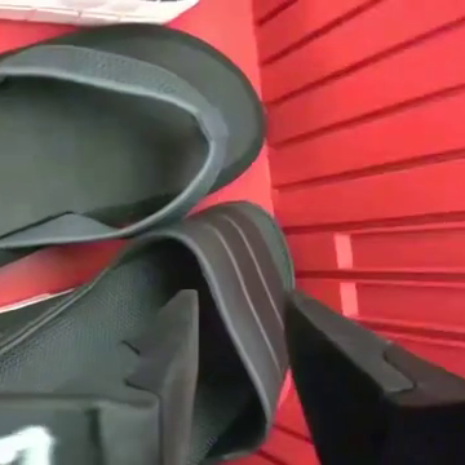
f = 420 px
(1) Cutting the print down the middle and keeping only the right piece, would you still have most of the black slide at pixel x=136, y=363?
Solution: no
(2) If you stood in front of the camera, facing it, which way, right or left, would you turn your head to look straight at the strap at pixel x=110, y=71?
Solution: right
